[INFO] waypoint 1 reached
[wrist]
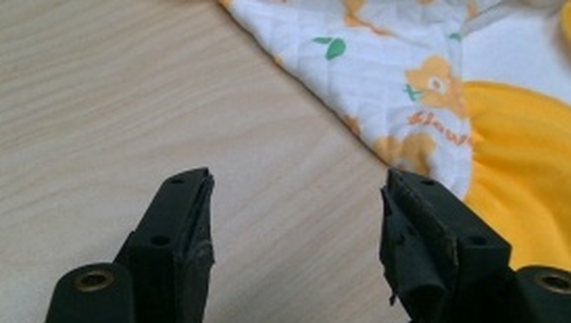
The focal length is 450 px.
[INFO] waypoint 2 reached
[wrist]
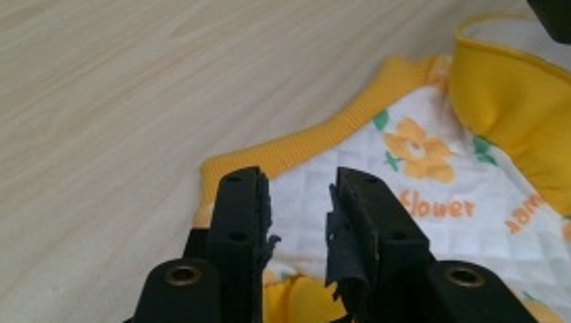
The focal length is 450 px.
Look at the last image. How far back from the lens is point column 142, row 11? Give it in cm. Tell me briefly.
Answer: Its depth is about 22.4 cm.
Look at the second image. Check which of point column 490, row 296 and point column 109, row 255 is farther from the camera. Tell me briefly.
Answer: Point column 109, row 255, it's more distant.
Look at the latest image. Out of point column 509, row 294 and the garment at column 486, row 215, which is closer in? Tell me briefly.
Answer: Point column 509, row 294 is closer to the camera.
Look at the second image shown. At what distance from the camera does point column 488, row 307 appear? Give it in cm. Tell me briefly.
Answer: About 6.4 cm.
